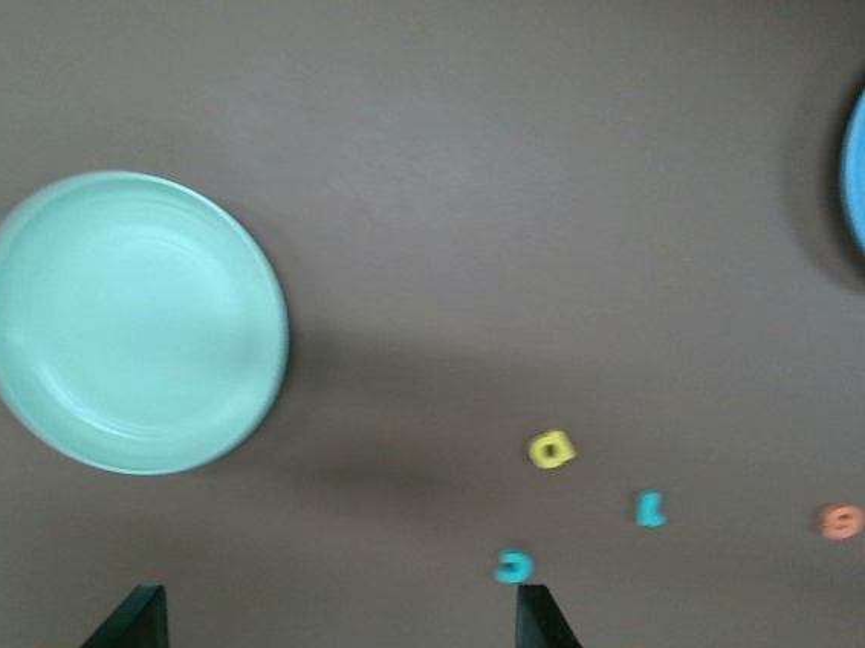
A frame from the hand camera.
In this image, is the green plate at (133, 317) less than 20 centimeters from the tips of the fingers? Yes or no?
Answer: no
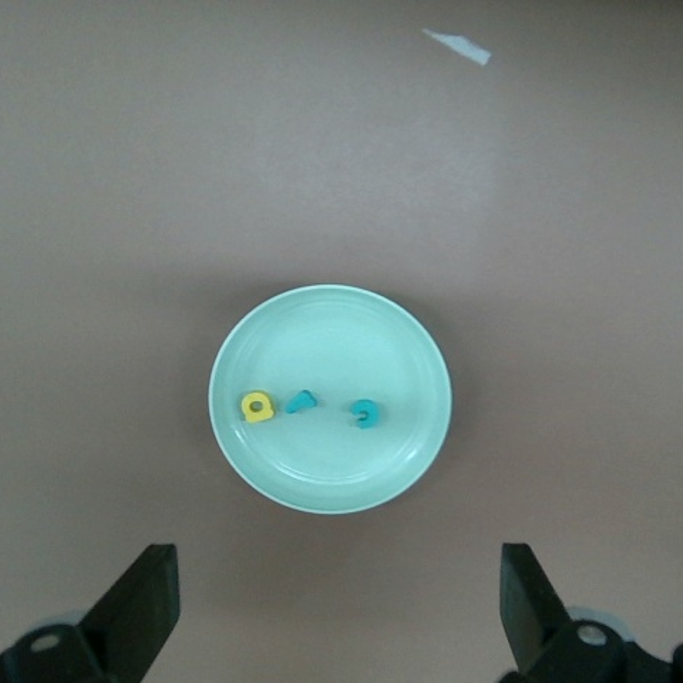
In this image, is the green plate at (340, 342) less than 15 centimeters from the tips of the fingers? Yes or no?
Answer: no
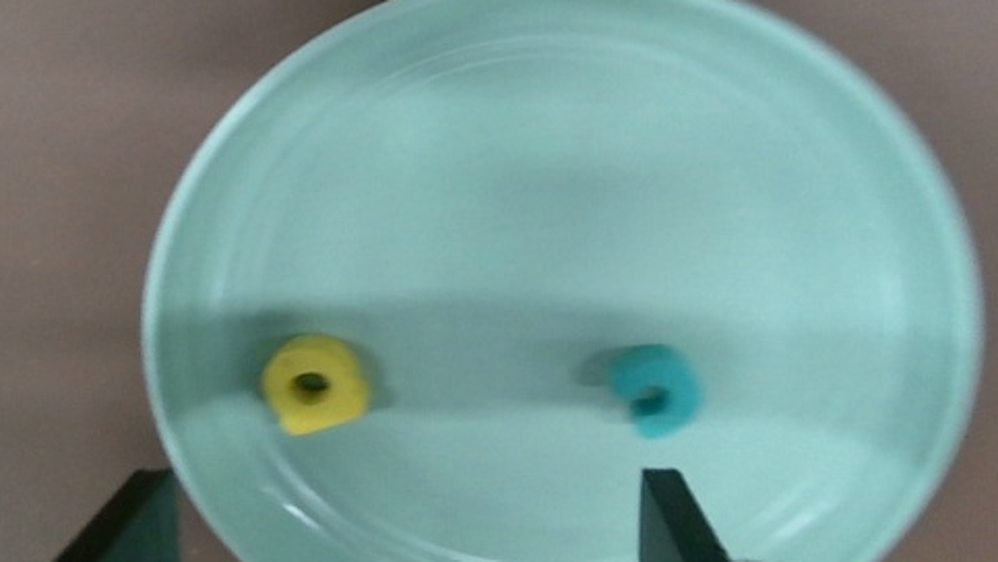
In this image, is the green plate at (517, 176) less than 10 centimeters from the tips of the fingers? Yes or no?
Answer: yes
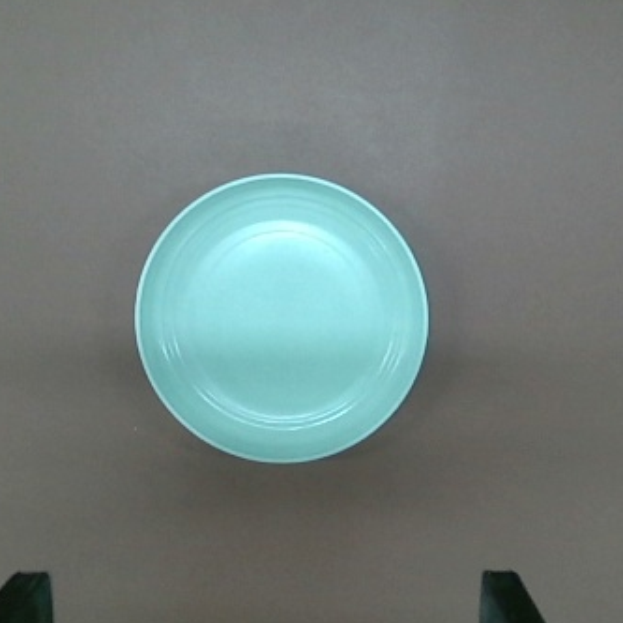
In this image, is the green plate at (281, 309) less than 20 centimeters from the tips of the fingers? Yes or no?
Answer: no
